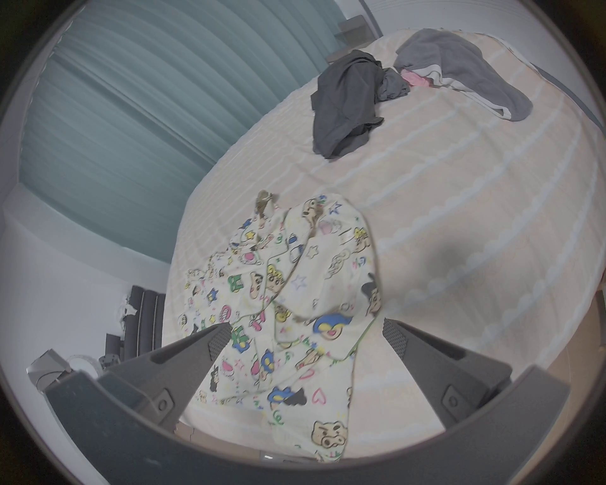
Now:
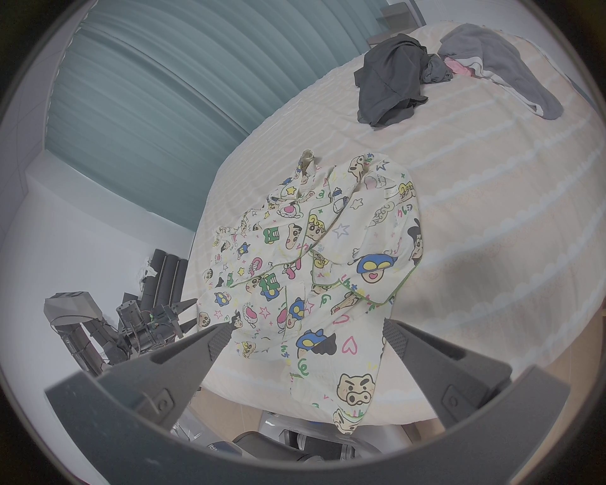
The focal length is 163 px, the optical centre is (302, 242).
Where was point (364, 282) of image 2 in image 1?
[323, 339]
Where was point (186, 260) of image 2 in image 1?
[163, 298]
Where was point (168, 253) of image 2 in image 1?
[145, 289]
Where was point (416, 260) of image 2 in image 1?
[374, 312]
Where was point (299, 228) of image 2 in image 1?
[260, 277]
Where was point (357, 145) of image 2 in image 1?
[312, 180]
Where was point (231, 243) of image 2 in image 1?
[201, 288]
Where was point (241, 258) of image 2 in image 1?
[211, 305]
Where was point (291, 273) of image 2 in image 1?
[257, 326]
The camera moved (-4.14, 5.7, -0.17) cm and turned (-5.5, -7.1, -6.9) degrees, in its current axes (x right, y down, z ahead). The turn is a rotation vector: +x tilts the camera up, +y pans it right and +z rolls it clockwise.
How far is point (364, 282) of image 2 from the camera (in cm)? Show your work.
Same point in image 1: (323, 339)
Lens distortion: too large to triangulate
Depth by eye ≈ 19.4 cm
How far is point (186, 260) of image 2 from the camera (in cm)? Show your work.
Same point in image 1: (163, 298)
Lens distortion: too large to triangulate
Depth by eye ≈ 193.2 cm
